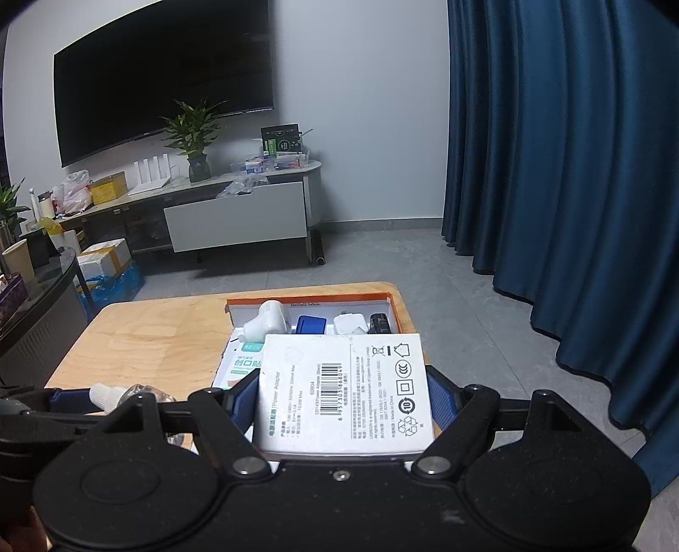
Query: Which is farther away in this picture, the surface at (196, 195) or the surface at (493, 146)?
Result: the surface at (196, 195)
Query: Which is farther away in this picture, the surface at (349, 218) or the white adapter carton at (344, 391)?
Result: the surface at (349, 218)
Query: Which is farther away in this picture, the surface at (463, 227) or the surface at (258, 404)?
Result: the surface at (463, 227)
Query: Which is farther away in this picture, the surface at (404, 394) or the surface at (189, 200)?
Result: the surface at (189, 200)
